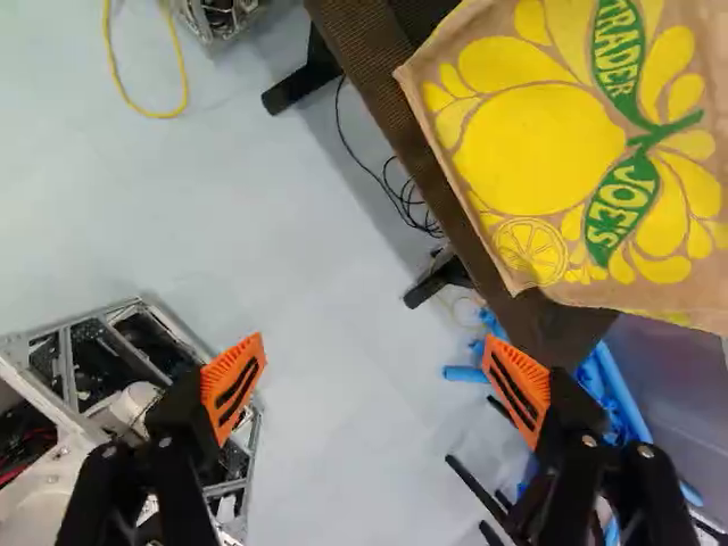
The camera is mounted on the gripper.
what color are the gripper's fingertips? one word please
orange
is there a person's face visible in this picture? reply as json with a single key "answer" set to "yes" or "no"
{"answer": "no"}
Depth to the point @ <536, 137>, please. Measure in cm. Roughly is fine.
34 cm
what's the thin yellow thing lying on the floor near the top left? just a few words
a yellow cable or cord
